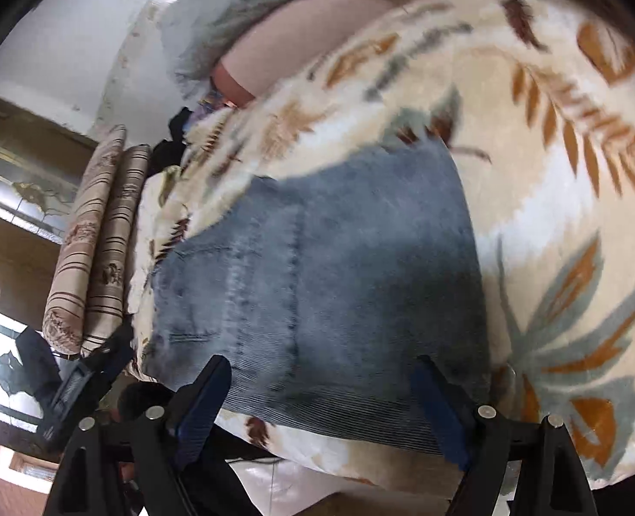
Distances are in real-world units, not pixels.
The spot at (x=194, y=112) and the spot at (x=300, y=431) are 97.5 cm apart.
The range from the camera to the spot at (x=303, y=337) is 17.2 cm.
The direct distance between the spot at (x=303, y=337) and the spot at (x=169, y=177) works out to 71.9 cm.
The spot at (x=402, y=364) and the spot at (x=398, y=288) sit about 4.2 cm from each other.
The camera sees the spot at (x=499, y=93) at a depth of 13.1 cm.
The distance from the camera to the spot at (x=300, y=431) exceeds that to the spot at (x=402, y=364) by 3.9 cm.
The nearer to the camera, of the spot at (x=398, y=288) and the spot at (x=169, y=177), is the spot at (x=398, y=288).
